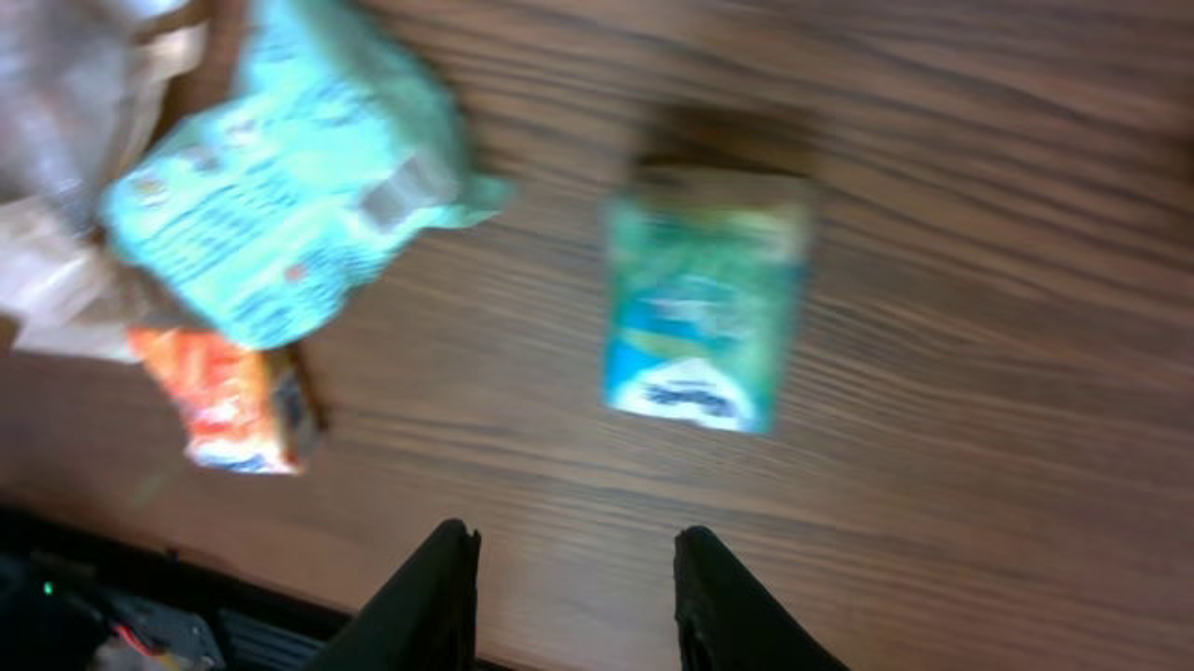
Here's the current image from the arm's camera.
What's the physical length of the teal packet near (711,226), in millimeters? Roughly is fine.
=> 71 mm.
Let's figure out how wide the teal packet near (711,226) is. Measure in millimeters. Roughly is fine.
=> 47 mm.
How far into the scene is the teal packet near (711,226), counting from the camera, in millimeters? Roughly is fine.
=> 148 mm.
